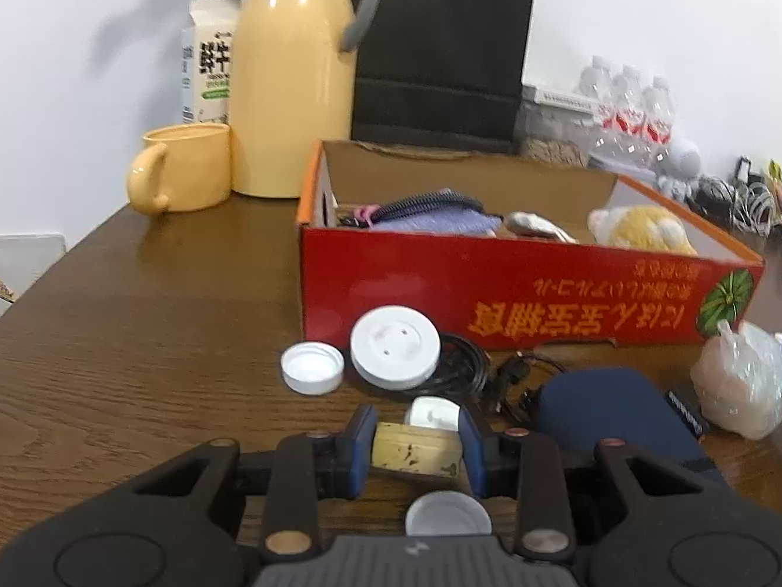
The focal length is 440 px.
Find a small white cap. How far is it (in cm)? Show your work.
Position in the image: (311, 366)
Opposite edges: (281, 368), (343, 368)
Size in pixels = 343 - 281 = 62 px
Actual size ≈ 3.0 cm
Distance = focal length * actual size / size in pixels = 440 * 3.0 / 62 = 21.3 cm
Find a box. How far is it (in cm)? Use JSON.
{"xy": [498, 292], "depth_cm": 22.3}
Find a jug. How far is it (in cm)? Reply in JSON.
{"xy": [298, 31], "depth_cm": 35.5}
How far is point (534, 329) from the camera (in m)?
0.24
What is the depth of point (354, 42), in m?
0.38
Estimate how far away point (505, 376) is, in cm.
21.9
